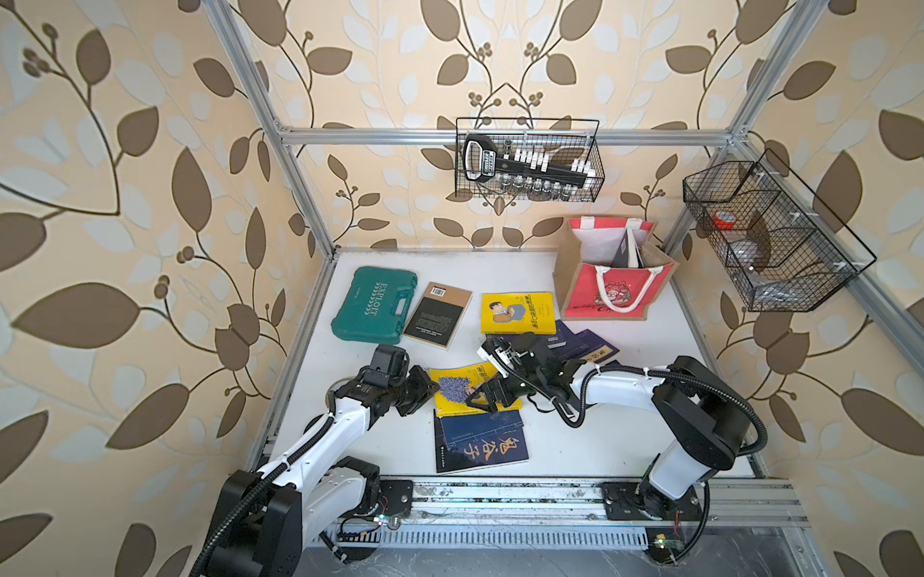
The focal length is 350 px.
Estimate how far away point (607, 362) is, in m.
0.899
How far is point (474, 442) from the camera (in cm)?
80.4
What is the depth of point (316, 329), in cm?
102.8
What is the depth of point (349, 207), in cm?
112.9
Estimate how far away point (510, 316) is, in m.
1.017
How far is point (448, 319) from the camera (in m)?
1.025
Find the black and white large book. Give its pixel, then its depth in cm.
(630, 255), 92.2 cm
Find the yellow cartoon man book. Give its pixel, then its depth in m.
(502, 313), 1.024 m
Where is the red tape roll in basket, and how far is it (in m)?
(724, 220), 0.814 m
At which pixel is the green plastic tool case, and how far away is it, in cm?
(375, 308), 100.8 cm
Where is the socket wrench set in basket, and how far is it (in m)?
(521, 174), 0.880 m
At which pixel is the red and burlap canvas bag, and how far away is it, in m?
(611, 268), 0.867 m
